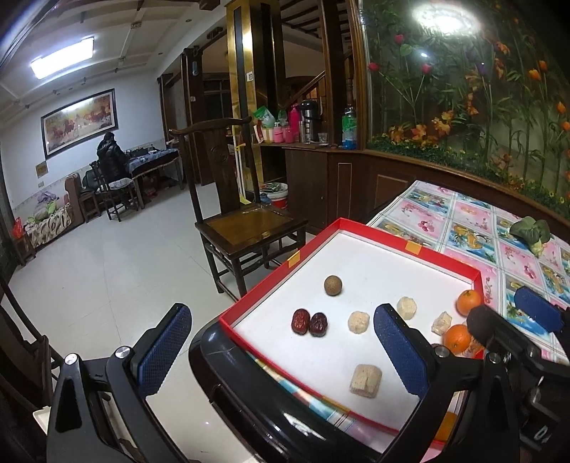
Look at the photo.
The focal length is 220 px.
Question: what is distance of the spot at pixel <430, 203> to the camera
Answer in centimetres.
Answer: 50.2 cm.

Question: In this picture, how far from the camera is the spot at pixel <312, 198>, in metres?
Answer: 1.696 m.

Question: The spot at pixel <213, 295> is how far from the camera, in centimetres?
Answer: 132.3 cm.

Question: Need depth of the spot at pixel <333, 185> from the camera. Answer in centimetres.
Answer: 154.0 cm.

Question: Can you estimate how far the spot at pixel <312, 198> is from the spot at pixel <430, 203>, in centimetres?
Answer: 122.9 cm.

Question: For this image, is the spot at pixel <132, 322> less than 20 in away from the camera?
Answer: No.

